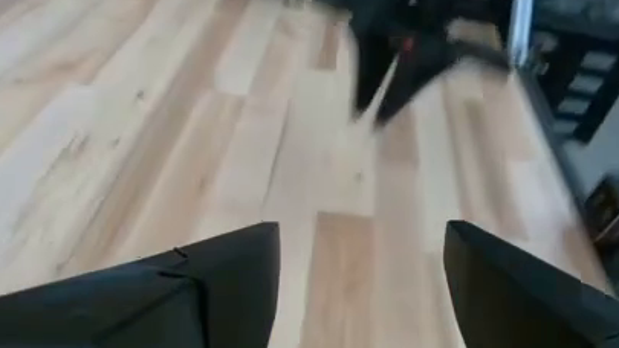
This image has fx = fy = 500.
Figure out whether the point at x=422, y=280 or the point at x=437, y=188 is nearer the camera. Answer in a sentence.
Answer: Of the two, the point at x=437, y=188 and the point at x=422, y=280, the one nearest the camera is the point at x=422, y=280.
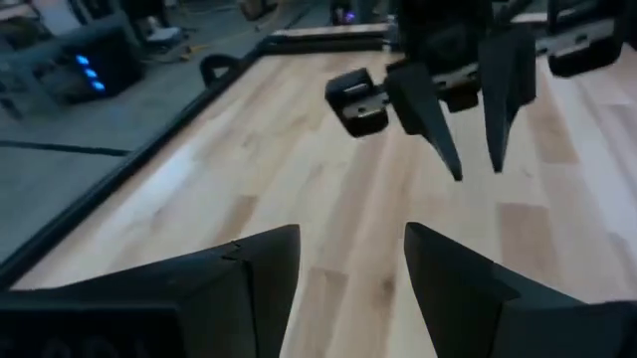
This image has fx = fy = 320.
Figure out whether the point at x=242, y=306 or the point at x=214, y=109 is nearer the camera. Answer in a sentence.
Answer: Of the two, the point at x=214, y=109 and the point at x=242, y=306, the one nearest the camera is the point at x=242, y=306.
